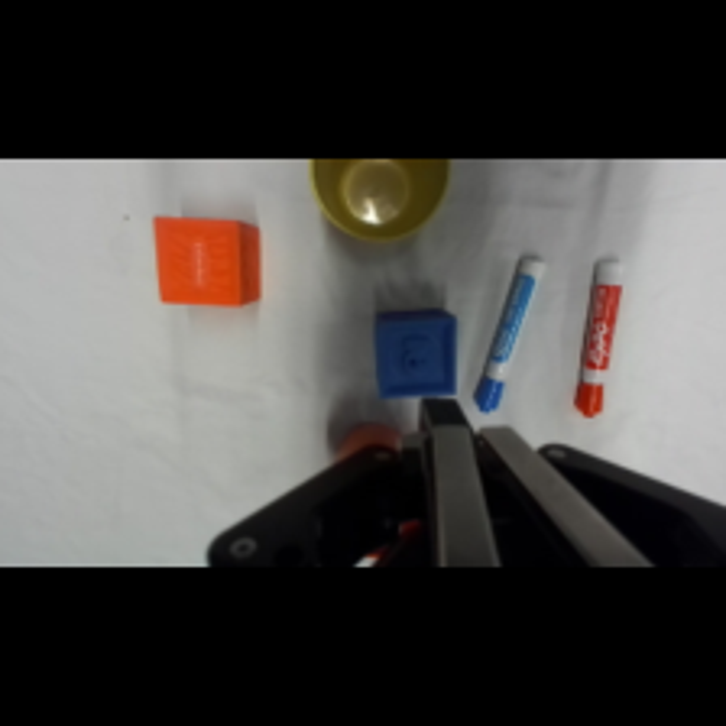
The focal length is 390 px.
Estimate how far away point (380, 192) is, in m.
0.30
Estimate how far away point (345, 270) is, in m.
0.32
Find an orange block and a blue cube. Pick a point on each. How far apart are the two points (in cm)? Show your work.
Orange block: pixel (199, 260), depth ~ 26.5 cm
Blue cube: pixel (413, 351), depth ~ 28.2 cm
Offset across the image ~ 15.9 cm
Depth offset = 28.2 - 26.5 = 1.7 cm
Total distance = sqrt(offset across the image**2 + depth offset**2) = sqrt(15.9**2 + 1.7**2) = 16.0 cm
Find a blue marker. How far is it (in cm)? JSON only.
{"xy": [529, 270], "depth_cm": 30.4}
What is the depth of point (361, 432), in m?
0.33
